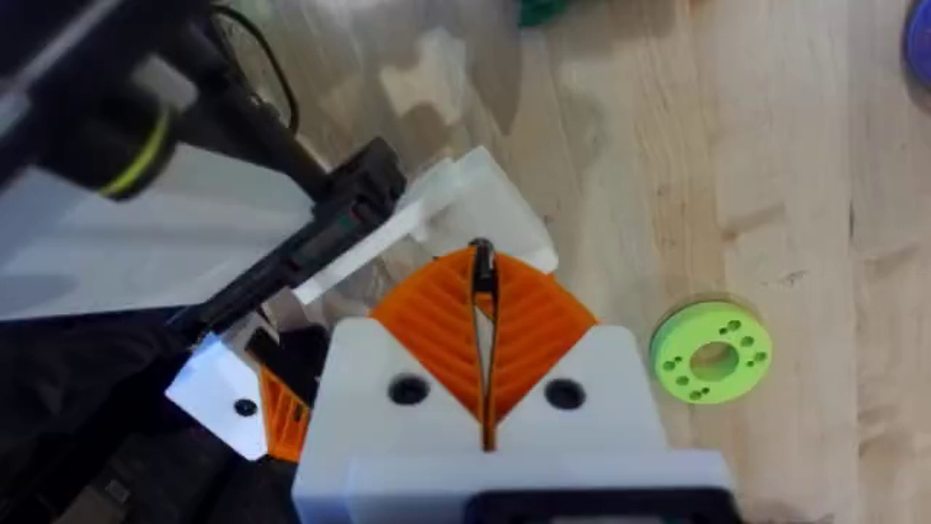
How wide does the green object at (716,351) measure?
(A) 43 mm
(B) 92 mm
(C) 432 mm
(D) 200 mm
B
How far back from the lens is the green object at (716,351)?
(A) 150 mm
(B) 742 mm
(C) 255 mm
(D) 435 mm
D
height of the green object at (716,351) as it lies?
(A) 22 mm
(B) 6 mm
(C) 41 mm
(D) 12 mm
A
